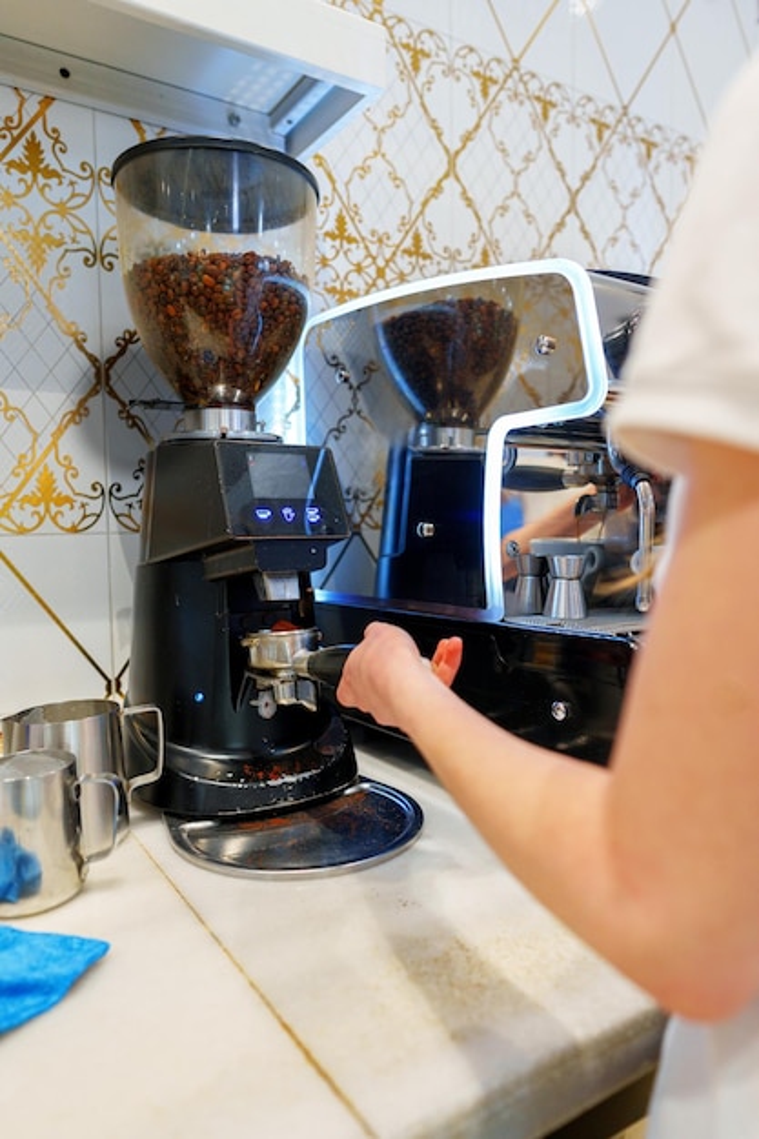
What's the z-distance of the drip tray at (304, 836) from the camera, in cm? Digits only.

84.1

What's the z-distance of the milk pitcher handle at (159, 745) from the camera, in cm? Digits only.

87.0

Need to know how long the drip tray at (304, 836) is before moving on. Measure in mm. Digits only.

193

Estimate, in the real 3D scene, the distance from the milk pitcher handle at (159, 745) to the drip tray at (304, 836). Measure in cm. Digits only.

14.0

